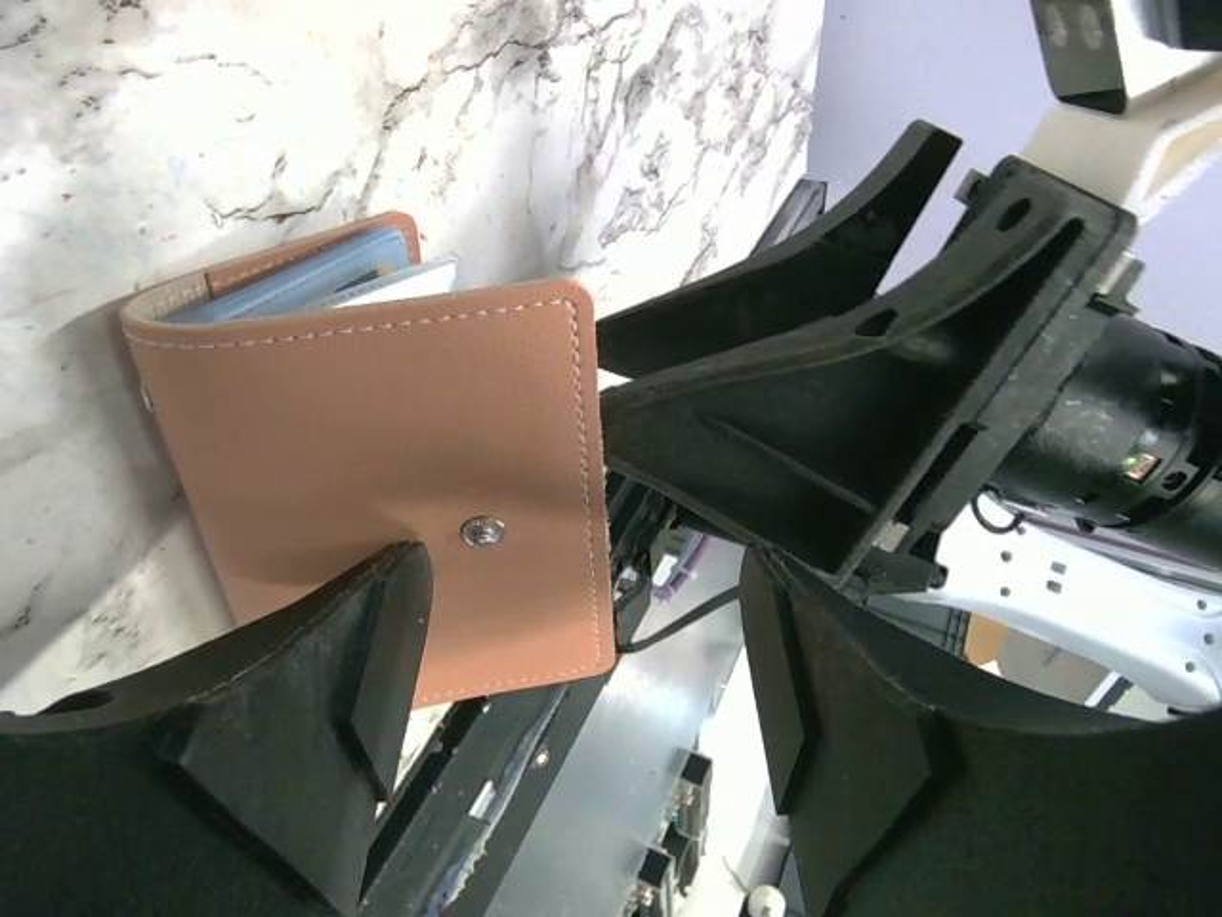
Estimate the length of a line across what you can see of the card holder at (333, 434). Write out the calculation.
True size ~ 10.7 cm
Edge pixels: (331, 232), (473, 696)
Size in pixels = sqrt((473 - 331)**2 + (696 - 232)**2) = 485 px
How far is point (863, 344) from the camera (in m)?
0.163
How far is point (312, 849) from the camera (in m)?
0.093
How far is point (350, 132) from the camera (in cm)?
16.3
